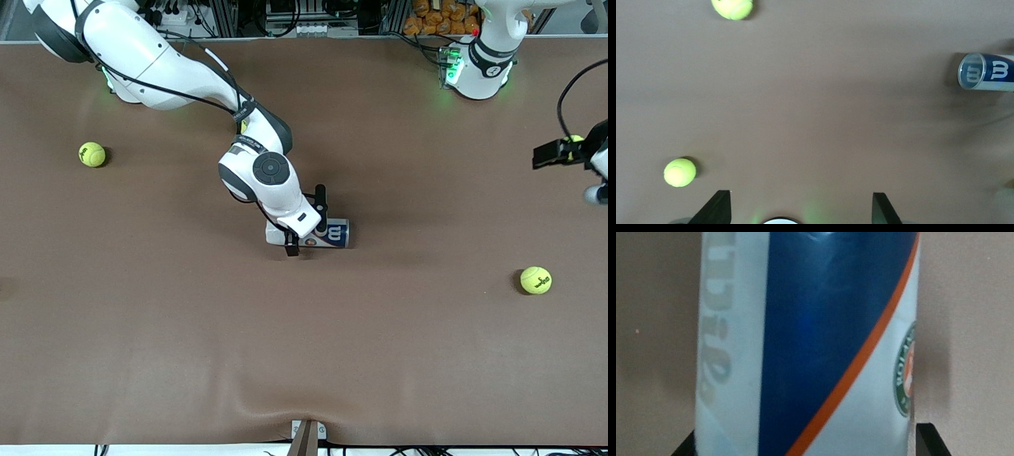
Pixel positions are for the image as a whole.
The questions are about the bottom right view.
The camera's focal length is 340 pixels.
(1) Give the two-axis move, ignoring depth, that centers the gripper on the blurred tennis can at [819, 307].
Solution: Right: 0.5 cm, then up: 6.8 cm.
